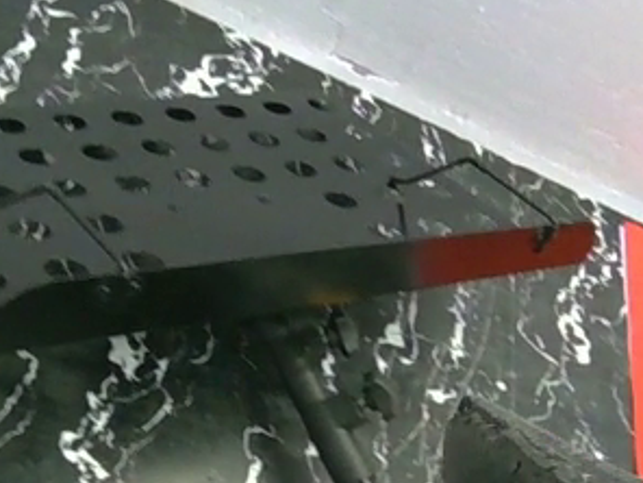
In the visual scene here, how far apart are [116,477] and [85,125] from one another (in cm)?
24.7

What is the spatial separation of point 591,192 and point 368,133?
218mm

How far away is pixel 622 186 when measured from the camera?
2.833ft

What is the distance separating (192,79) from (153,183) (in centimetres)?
17.4

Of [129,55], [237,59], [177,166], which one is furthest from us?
[237,59]

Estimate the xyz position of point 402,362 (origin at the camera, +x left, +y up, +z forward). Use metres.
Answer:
(-0.050, -0.078, 0.613)

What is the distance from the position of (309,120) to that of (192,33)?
12.7 centimetres

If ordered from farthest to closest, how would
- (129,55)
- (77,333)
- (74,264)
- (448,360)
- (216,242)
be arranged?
(129,55), (448,360), (216,242), (74,264), (77,333)

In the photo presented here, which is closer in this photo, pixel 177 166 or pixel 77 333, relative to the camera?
pixel 77 333

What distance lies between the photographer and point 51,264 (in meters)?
0.448

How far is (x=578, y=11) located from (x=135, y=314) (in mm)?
516

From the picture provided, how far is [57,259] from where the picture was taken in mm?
450

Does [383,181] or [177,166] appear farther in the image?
[383,181]

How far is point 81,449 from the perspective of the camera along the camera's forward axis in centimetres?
46.5

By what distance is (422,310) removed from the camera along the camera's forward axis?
657 mm

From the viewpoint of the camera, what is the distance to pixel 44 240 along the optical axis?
46.4cm

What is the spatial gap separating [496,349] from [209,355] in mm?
219

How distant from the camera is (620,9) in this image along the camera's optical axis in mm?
772

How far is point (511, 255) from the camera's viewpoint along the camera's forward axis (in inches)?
21.73

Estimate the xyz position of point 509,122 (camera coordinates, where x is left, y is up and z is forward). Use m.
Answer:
(-0.155, 0.099, 0.840)

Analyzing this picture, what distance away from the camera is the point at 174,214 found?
53.3 cm

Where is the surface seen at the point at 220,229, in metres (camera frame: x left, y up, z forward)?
(0.058, 0.007, 0.530)

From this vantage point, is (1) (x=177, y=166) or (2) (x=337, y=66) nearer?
(1) (x=177, y=166)
